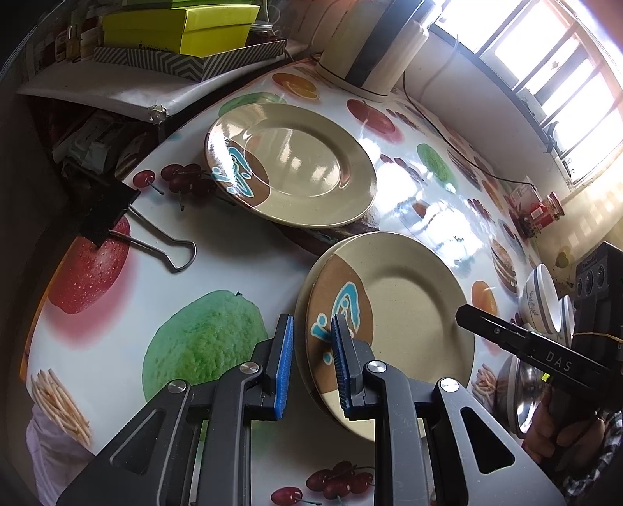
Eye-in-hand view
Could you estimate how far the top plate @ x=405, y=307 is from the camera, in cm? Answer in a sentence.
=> In this image, the depth of the top plate @ x=405, y=307 is roughly 16.0 cm.
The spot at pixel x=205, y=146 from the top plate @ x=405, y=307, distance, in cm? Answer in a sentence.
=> The actual distance between the spot at pixel x=205, y=146 and the top plate @ x=405, y=307 is close to 18.5 cm.
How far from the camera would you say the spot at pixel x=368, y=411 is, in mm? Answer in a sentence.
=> Along the camera's viewing axis, the spot at pixel x=368, y=411 is 65 mm out.
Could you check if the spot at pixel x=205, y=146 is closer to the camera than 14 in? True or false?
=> True.
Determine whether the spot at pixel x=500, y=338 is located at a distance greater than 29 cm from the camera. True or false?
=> False.
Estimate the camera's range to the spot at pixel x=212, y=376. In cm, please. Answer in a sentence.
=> Relative to the camera, the spot at pixel x=212, y=376 sits at a depth of 11.3 cm.
